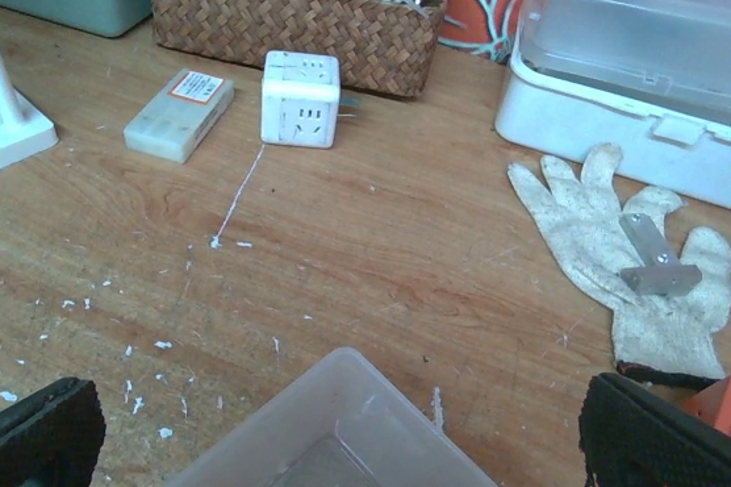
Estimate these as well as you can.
| gripper lateral delta to the glove (millimetres) | 206 to the right |
| fingertips → the white adapter cube (millimetres) | 306 |
| TCP approach distance the white box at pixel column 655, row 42 (millimetres) | 319 |
| sideways offset of the wicker basket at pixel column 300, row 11 from fingertips (millimetres) | 38 to the left |
| TCP to the glove along tool axis (millimetres) | 268 |
| the wicker basket forward distance from tips along the approach axis (millimetres) | 389 |
| planar gripper move to the white box (millimetres) | 224 to the right, 25 up |
